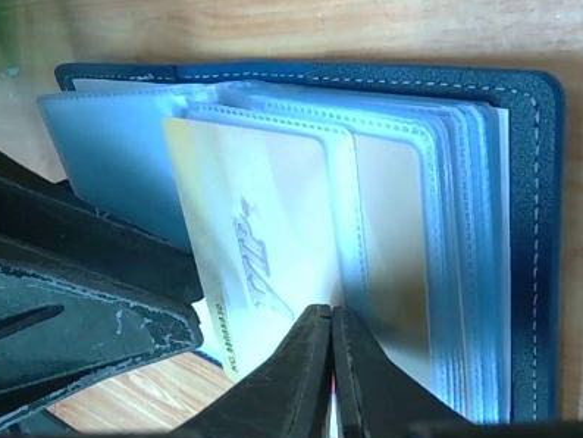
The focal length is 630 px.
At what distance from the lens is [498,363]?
0.408 ft

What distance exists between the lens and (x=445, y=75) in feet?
0.39

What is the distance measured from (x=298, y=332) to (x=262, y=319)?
0.06 meters

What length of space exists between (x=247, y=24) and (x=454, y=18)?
0.183 ft

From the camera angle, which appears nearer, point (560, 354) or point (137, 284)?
point (560, 354)

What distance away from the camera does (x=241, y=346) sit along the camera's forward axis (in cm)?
18.7

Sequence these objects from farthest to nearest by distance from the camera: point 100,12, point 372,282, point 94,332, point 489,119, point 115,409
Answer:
point 115,409 > point 100,12 > point 94,332 > point 372,282 > point 489,119

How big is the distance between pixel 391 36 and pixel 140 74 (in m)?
0.09

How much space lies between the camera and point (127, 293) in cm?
16.2

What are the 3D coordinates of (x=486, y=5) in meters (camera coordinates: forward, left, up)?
(0.110, -0.035, 0.038)

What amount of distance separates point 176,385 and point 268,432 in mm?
195

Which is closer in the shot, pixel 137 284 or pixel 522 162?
pixel 522 162

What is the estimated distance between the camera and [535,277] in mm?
114

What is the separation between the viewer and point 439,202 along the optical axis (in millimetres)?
116

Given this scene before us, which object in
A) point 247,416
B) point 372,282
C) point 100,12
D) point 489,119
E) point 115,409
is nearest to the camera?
point 247,416

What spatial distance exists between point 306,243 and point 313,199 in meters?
0.01

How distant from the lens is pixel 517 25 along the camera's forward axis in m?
0.11

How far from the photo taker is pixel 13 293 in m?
0.16

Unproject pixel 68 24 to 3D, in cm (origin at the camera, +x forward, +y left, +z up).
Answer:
(20.8, 7.0, 6.2)

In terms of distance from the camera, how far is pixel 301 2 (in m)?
0.14

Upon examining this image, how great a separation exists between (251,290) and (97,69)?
0.09 m

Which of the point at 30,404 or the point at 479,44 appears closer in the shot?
the point at 479,44

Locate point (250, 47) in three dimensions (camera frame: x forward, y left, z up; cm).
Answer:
(15.5, 1.0, 4.1)
